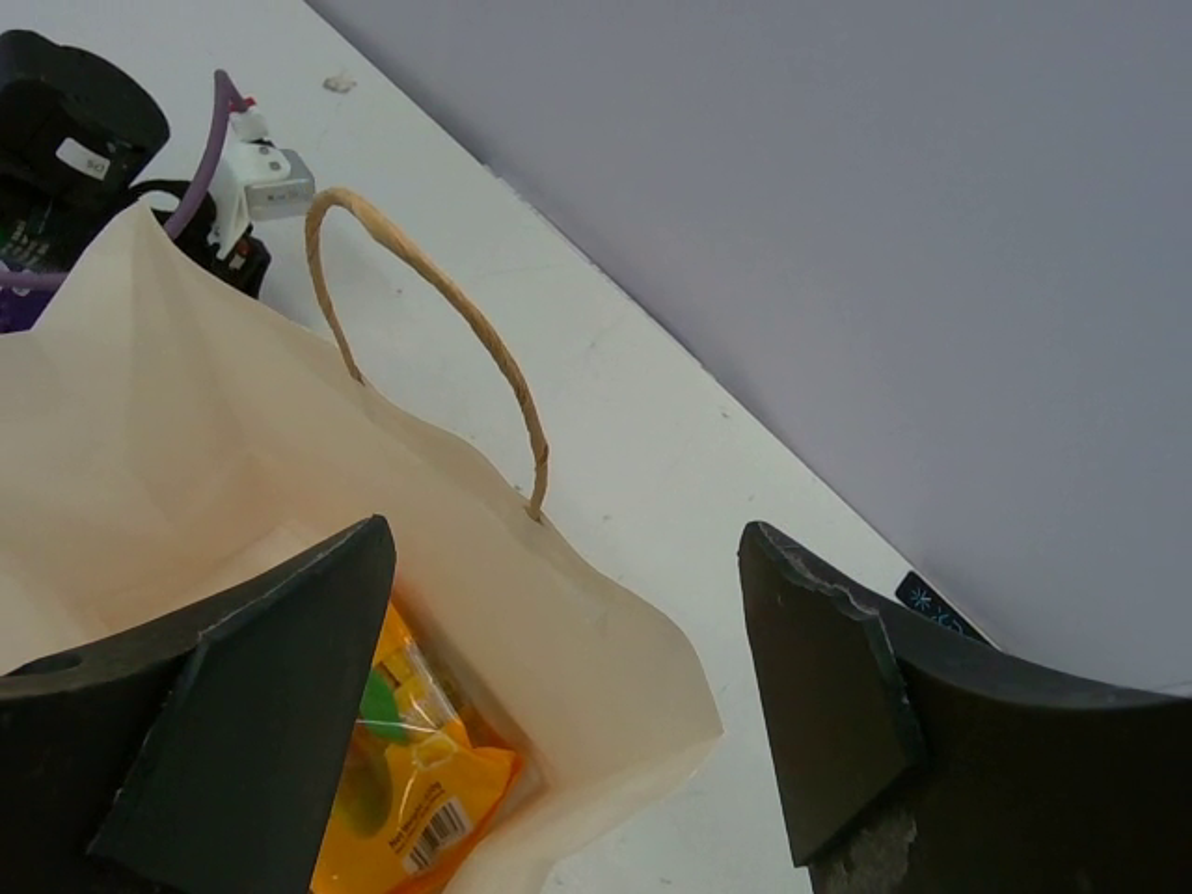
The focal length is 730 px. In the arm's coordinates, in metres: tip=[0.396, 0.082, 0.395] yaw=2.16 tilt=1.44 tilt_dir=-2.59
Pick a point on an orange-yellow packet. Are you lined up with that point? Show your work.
Orange-yellow packet: pixel (419, 796)
Going straight down, the gripper lands at: (436, 768)
Error right in the picture: about -0.007 m
Error up in the picture: about -0.014 m
Picture right, in the arm's axes = (cos(yaw), sin(yaw)) = (cos(2.16), sin(2.16)) = (-0.556, 0.831)
Picture up, in the arm's axes = (-sin(yaw), cos(yaw)) = (-0.831, -0.556)
Move = error right * picture right + error up * picture up = -0.007 * (-0.556, 0.831) + (-0.014) * (-0.831, -0.556) = (0.016, 0.002) m
New position = tip + move = (0.396, 0.082) + (0.016, 0.002) = (0.412, 0.084) m
Length of the move = sqrt(0.016^2 + 0.002^2) = 0.016 m
Lined up (within 0.02 m)? 0.016 < 0.02, so yes
